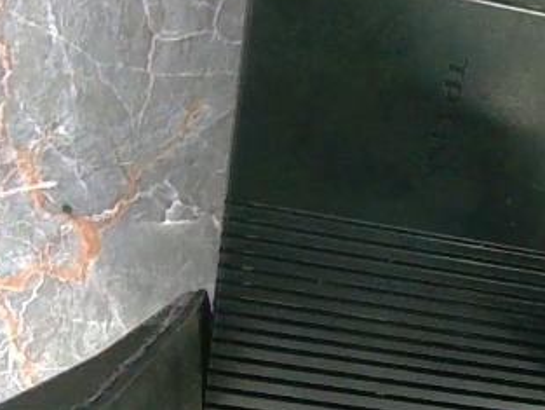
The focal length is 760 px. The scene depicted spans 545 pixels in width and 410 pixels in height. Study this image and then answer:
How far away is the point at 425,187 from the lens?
11.8 centimetres

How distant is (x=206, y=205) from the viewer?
155 millimetres

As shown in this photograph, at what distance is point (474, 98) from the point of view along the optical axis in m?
0.110

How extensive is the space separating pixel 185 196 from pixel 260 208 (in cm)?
3.5

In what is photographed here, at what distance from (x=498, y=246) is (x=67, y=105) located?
84 millimetres

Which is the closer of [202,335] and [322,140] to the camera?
[322,140]

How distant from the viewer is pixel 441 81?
0.360 feet

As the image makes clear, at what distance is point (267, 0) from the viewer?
0.357ft

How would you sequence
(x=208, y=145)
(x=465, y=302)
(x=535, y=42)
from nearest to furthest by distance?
(x=535, y=42)
(x=465, y=302)
(x=208, y=145)

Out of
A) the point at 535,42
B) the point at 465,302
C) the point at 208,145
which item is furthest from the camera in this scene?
the point at 208,145

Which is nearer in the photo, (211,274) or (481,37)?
(481,37)

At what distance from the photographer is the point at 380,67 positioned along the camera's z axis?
4.34 inches

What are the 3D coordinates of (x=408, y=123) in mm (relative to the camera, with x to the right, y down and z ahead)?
(21, -12, 113)

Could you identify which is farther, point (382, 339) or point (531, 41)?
point (382, 339)

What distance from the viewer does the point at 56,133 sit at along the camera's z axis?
152mm

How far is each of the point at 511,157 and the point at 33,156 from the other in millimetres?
92

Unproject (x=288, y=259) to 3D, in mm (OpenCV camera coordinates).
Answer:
(3, 9, 127)

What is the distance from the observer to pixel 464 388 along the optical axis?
0.438 feet

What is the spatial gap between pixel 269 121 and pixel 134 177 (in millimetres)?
46

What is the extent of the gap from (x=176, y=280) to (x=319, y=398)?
43mm

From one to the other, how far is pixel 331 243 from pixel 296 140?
0.019 meters

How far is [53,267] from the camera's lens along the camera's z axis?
0.166 meters

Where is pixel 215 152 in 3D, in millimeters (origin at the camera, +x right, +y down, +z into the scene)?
(-10, -10, 149)
